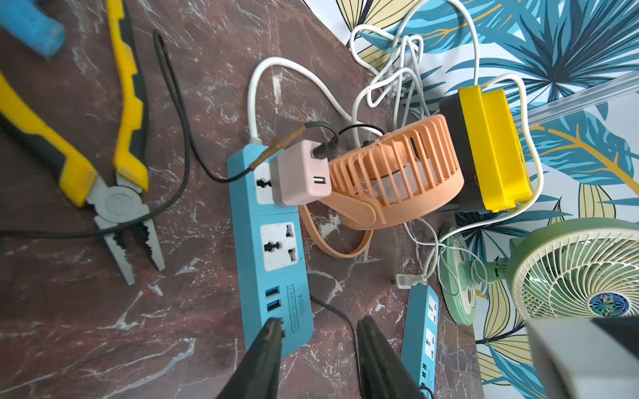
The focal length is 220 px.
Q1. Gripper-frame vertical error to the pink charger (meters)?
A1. up by 0.027 meters

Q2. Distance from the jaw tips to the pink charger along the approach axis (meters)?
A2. 0.091 meters

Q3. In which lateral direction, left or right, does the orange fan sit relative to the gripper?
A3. right

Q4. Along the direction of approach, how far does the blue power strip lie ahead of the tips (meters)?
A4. 0.086 meters

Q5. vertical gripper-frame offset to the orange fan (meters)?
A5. up by 0.022 meters

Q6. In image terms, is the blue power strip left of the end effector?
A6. yep

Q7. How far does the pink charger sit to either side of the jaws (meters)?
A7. left by 0.013 meters

